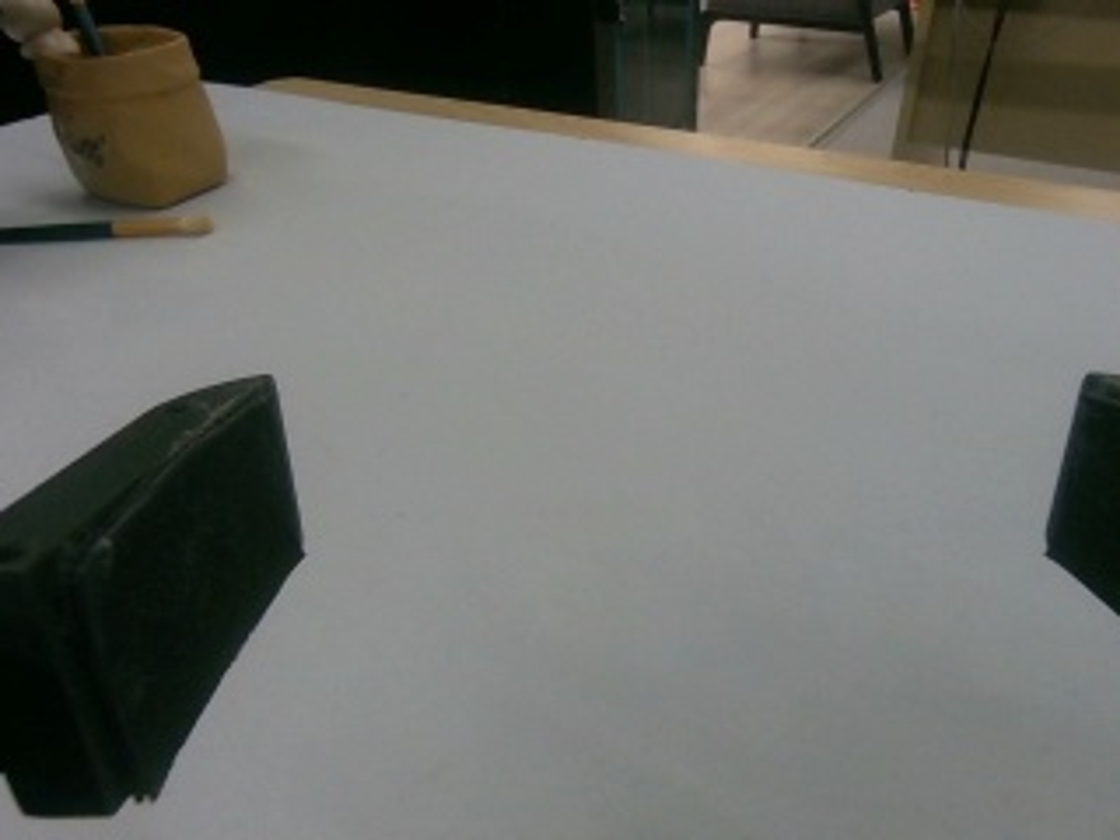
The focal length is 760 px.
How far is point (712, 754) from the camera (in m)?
0.161
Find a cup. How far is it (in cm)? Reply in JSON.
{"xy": [138, 117], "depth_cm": 38.4}
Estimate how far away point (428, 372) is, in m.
0.279
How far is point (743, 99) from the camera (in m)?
2.985
